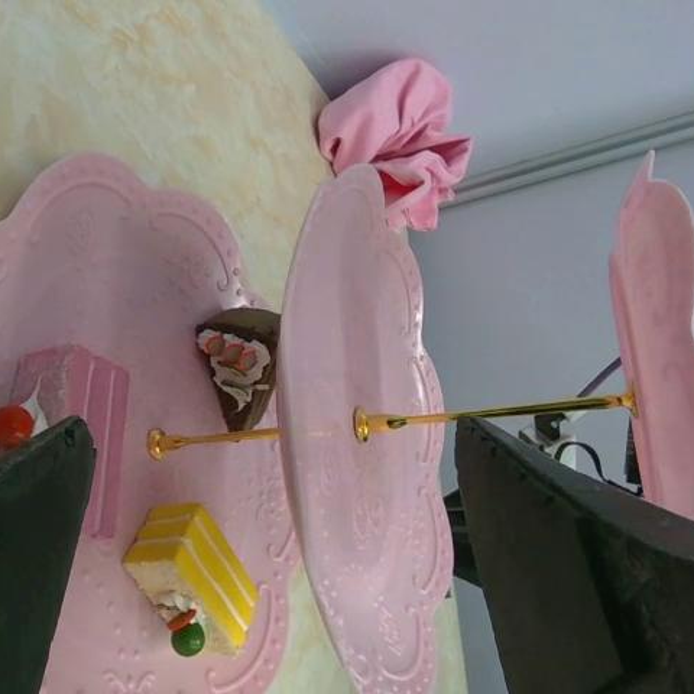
[request] An arm moving in from the image's left side grabs the first object it reaches horizontally. Which is it, the brown cake slice near (237, 333) or the pink cake slice near (84, 382)?
[reply] the pink cake slice
[request] If a cursor that belongs on the brown cake slice near (237, 333) sat on the pink cake slice near (84, 382) instead, which way would it be off, right or left?
[reply] left
[request] If you cropped rows off the bottom of the photo one at a time, which of the brown cake slice near (237, 333) or the yellow cake slice near (182, 564) would disappear first?
[reply] the yellow cake slice
[request] To make the brown cake slice near (237, 333) as far from the camera as the pink cake slice near (84, 382), which way would the brown cake slice near (237, 333) need to move, away from the camera or toward the camera?
[reply] toward the camera
[request] Sweeping upward from the bottom border of the picture, would the brown cake slice near (237, 333) be reached before the yellow cake slice near (182, 564)?
[reply] no
